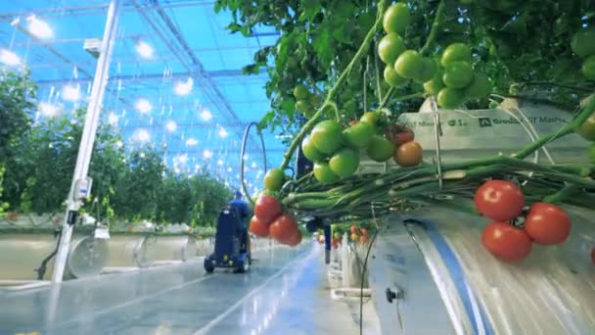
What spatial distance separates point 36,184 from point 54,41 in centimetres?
418

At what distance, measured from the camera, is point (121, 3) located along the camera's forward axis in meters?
6.60

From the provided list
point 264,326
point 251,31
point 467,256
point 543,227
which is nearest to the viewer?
point 543,227

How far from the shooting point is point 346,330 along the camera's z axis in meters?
3.27

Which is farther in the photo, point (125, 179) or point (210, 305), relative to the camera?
point (125, 179)

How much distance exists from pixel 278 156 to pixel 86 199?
1610 centimetres

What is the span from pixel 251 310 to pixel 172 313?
0.87 m

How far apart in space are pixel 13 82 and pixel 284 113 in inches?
194

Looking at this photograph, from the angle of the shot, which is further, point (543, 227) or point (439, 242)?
point (439, 242)

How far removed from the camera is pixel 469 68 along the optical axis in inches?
21.7

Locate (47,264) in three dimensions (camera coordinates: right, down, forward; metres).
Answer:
(-4.11, 1.60, 5.80)

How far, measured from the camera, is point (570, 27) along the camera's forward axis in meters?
0.71

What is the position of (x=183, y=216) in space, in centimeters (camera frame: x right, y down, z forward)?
(-334, 145, 1033)

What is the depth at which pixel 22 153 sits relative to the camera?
4.94 m

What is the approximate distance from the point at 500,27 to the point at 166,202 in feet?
31.9

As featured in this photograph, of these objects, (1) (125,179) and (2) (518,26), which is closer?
(2) (518,26)

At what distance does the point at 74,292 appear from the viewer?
185 inches

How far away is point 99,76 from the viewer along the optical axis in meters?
6.01

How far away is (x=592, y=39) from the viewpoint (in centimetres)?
61

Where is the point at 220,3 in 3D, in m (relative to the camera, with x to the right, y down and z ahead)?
(-0.23, -0.48, 1.04)

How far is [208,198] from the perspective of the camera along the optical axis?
39.6 feet

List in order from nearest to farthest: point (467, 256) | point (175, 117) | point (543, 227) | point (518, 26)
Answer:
point (543, 227) < point (467, 256) < point (518, 26) < point (175, 117)

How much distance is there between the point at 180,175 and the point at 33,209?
5.20 meters
